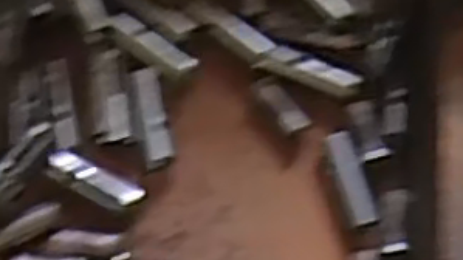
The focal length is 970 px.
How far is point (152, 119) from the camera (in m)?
0.365
